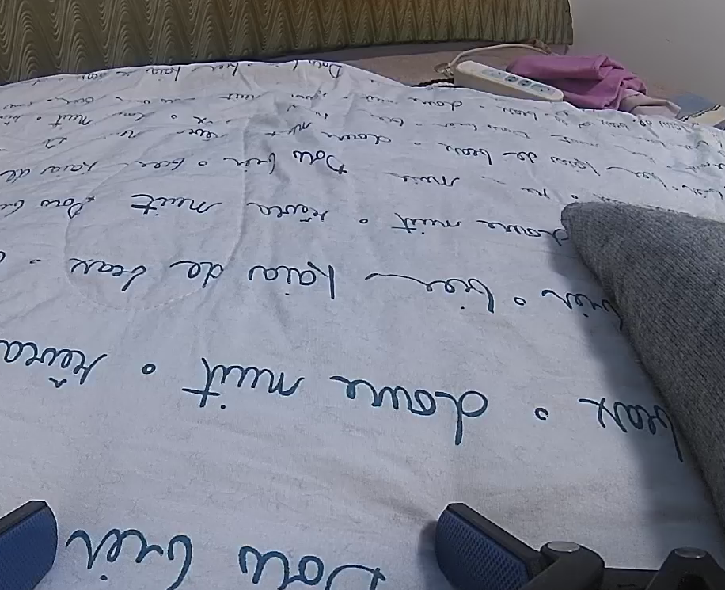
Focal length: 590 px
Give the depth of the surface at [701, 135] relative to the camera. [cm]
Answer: about 55.7 cm
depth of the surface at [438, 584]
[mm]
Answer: about 123 mm
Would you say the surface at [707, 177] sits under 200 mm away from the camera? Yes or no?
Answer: no
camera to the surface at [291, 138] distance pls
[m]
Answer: about 0.388 m
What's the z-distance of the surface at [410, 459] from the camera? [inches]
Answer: about 6.2 in
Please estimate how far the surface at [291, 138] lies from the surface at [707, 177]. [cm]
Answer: about 35.9 cm
